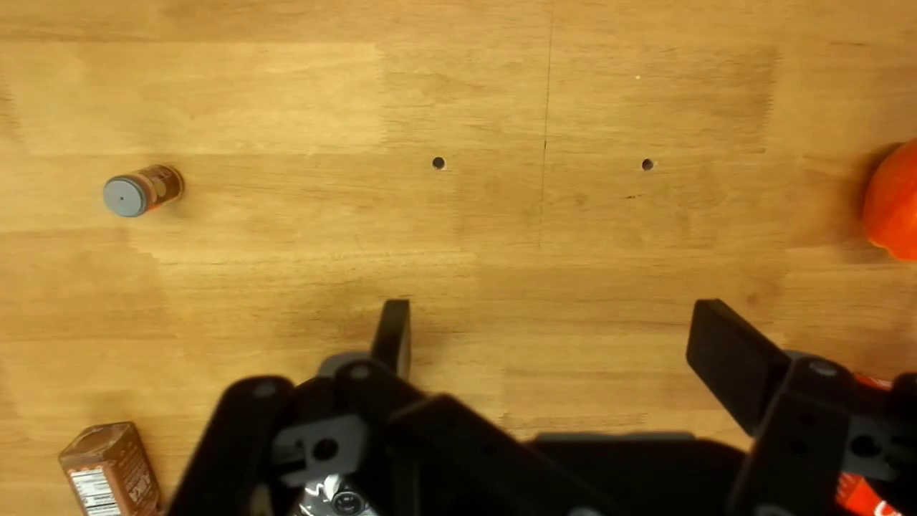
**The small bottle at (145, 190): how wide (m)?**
0.03 m

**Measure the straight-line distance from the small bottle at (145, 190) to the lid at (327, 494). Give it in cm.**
25 cm

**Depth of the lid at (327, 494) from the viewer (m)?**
0.40 m

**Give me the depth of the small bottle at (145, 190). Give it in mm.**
349 mm

